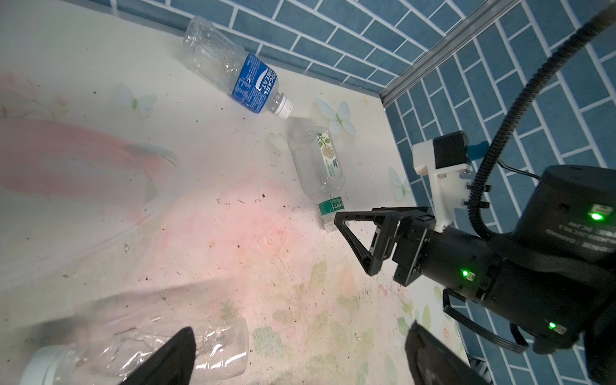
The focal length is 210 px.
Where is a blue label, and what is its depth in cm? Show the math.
Pixel: (257, 76)
Edge pixels: (239, 77), (270, 90)
Span in the image = √((270 − 239)² + (90 − 77)²) = 34 px
Physical span ≈ 4.6 cm
Depth = focal length × physical span / span in the image = 210 × 4.6 / 34 = 28.4 cm
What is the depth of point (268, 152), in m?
0.356
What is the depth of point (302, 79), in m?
0.453
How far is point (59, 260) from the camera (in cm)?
19.7
